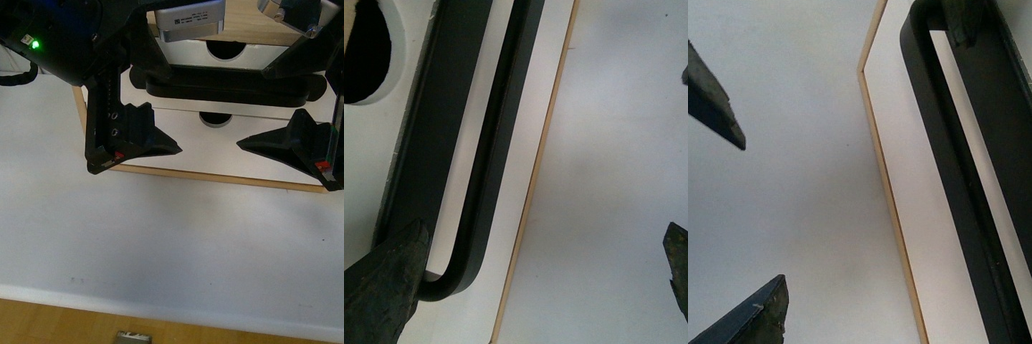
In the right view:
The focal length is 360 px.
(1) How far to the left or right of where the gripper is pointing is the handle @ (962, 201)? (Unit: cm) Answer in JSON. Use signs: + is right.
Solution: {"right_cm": 1.2}
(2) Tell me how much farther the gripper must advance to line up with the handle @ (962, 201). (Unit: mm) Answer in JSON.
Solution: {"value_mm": 23}
